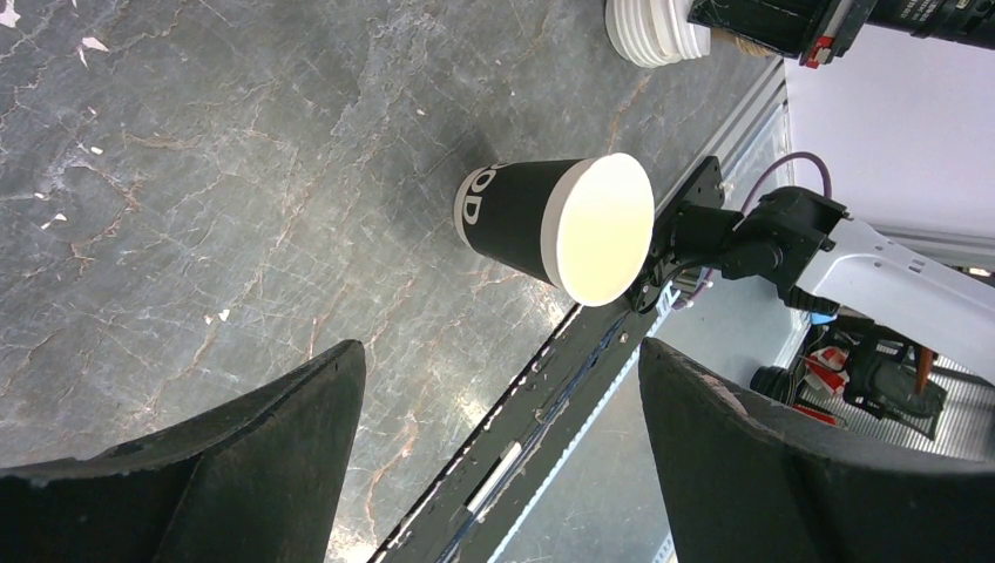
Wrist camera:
the matt dark paper cup at x=554, y=216 length estimate = 4.8 inches
